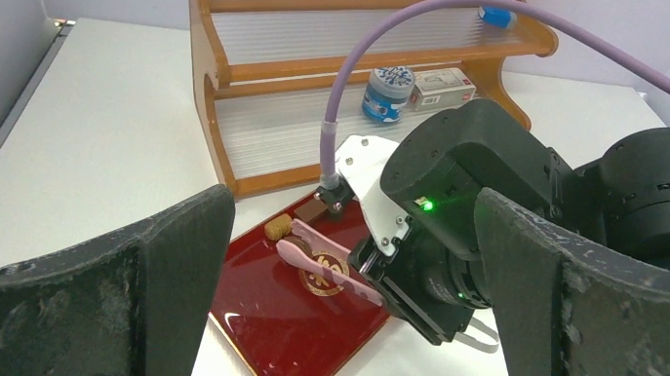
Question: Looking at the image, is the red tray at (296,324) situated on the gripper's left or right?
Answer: left

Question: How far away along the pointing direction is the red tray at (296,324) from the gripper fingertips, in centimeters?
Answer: 4.2 cm

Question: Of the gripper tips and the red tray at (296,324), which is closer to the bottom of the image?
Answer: the red tray at (296,324)

